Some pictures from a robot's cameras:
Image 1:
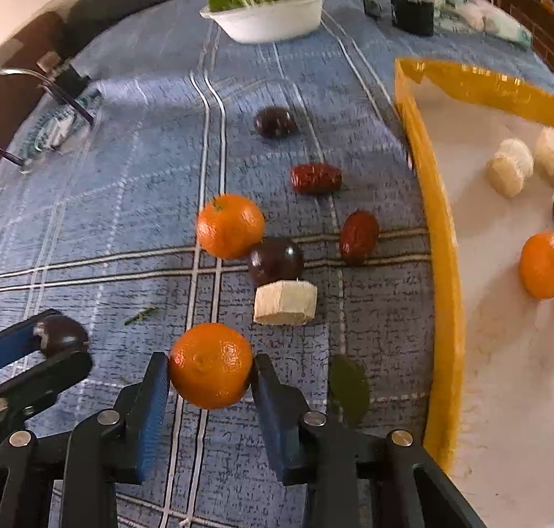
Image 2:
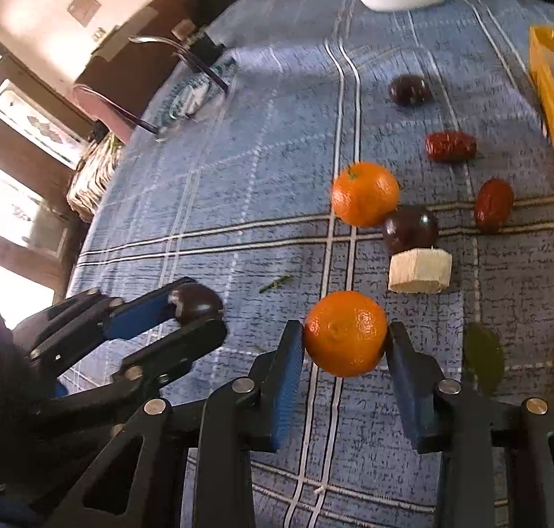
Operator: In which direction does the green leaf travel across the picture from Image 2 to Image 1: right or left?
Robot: Left.
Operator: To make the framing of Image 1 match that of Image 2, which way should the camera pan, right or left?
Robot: Left.
